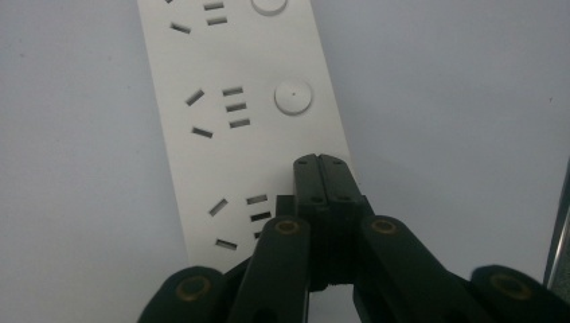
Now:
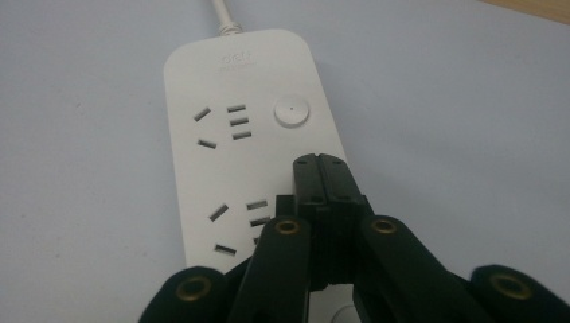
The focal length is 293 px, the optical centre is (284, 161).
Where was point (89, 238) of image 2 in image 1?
[53, 44]
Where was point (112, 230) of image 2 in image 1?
[75, 38]
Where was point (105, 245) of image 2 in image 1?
[70, 51]
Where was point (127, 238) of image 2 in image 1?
[91, 46]
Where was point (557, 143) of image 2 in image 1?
out of view
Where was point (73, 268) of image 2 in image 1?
[41, 70]
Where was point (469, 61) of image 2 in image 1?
out of view
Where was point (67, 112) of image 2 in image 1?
out of view
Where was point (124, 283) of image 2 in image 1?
[93, 84]
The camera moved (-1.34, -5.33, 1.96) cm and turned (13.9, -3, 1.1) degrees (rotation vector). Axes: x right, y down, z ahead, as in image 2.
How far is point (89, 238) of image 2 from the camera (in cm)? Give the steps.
In image 1: (53, 44)
Lens distortion: small
With the camera's turn undone = (53, 44) rotated by (-13.9, 3, -1.1) degrees = (88, 127)
Parallax in y = 127 − 238 = -111 px
Pixels from centre = 127 − 161 = -34 px
Depth = (focal length × move down − pixels from centre × move ahead) ÷ parallax = (293 × (-5.33) − (-34) × 1.96) ÷ (-111) = (-1561.69 − (-66.64)) ÷ (-111) = -1495.05 ÷ (-111) = 13.5 cm
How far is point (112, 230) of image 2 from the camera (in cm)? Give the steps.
In image 1: (75, 38)
Lens distortion: small
With the camera's turn undone = (75, 38) rotated by (-13.9, 3, -1.1) degrees = (108, 121)
Parallax in y = 121 − 230 = -109 px
Pixels from centre = 121 − 161 = -40 px
Depth = (focal length × move down − pixels from centre × move ahead) ÷ parallax = (293 × (-5.33) − (-40) × 1.96) ÷ (-109) = (-1561.69 − (-78.4)) ÷ (-109) = -1483.29 ÷ (-109) = 13.6 cm
